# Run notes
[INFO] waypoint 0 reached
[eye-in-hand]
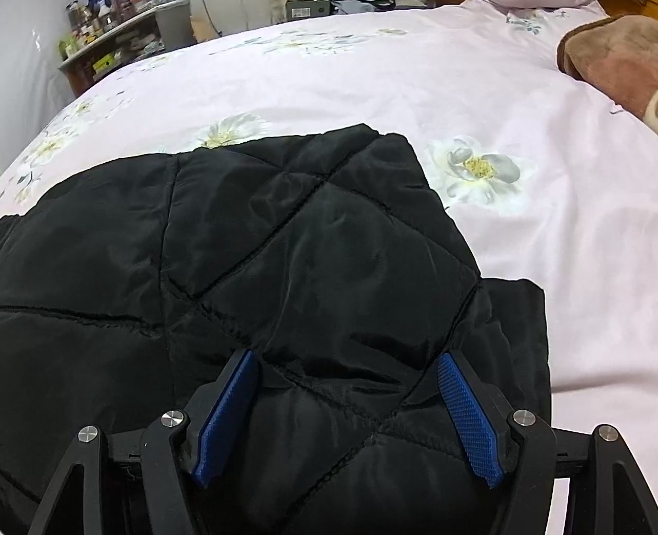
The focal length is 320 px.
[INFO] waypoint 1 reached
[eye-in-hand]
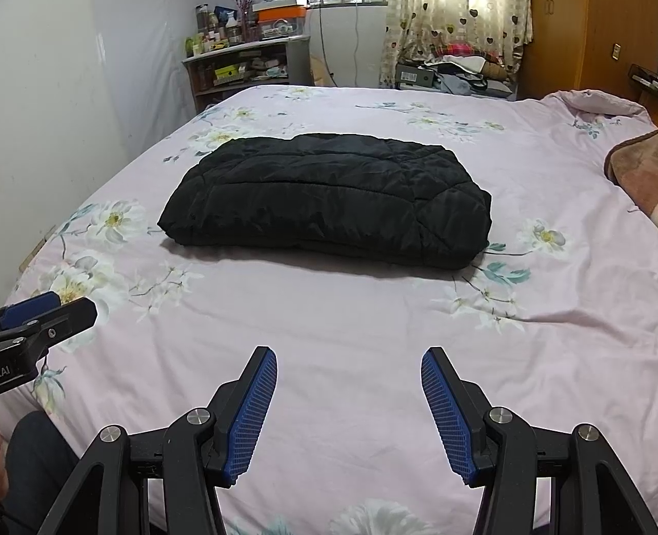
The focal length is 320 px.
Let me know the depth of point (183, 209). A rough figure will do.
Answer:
~0.45m
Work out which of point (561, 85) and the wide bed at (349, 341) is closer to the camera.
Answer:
the wide bed at (349, 341)
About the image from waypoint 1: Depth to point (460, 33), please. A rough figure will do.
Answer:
~1.46m
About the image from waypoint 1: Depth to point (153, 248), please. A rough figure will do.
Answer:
~0.48m
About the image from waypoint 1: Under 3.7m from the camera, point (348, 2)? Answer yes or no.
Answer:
yes
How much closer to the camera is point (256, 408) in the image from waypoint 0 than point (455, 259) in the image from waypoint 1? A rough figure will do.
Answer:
0.28m
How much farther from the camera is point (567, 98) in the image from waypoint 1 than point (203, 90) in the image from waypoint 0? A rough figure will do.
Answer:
0.48m
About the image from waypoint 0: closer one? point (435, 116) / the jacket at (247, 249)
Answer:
the jacket at (247, 249)
